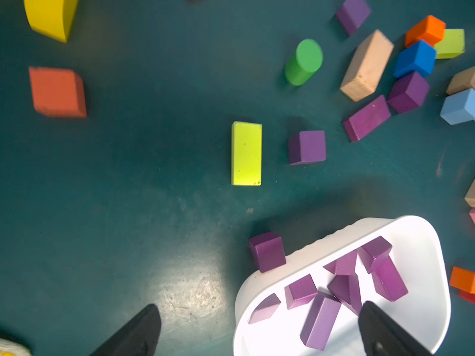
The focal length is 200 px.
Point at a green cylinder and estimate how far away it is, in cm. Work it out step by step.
Pixel: (305, 62)
Edge pixels: (293, 55), (316, 71)
Apparent size = sqrt((316 - 293)^2 + (71 - 55)^2) = 28 px
Physical size ≈ 2.7 cm
Depth = focal length * physical size / apparent size = 200 * 2.7 / 28 = 19.3 cm
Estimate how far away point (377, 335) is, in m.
0.08
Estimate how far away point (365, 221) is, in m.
0.24
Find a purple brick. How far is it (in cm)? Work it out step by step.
Pixel: (319, 324)
Edge pixels: (307, 316), (332, 326)
Apparent size = sqrt((332 - 307)^2 + (326 - 316)^2) = 27 px
Physical size ≈ 3.3 cm
Depth = focal length * physical size / apparent size = 200 * 3.3 / 27 = 24.4 cm
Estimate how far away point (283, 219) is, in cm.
23.7
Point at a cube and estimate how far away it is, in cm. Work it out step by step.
Pixel: (307, 143)
Edge pixels: (288, 148), (325, 146)
Apparent size = sqrt((325 - 288)^2 + (148 - 146)^2) = 37 px
Physical size ≈ 3.9 cm
Depth = focal length * physical size / apparent size = 200 * 3.9 / 37 = 21.1 cm
